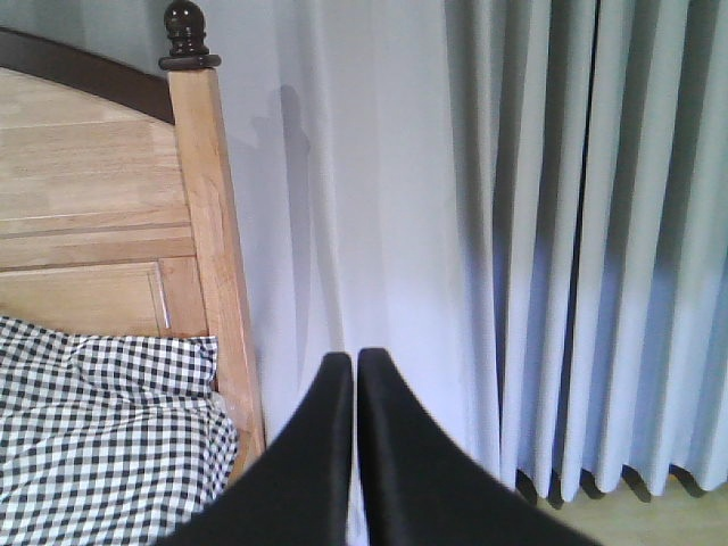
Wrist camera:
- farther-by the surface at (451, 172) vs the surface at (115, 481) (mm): 267
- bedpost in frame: true
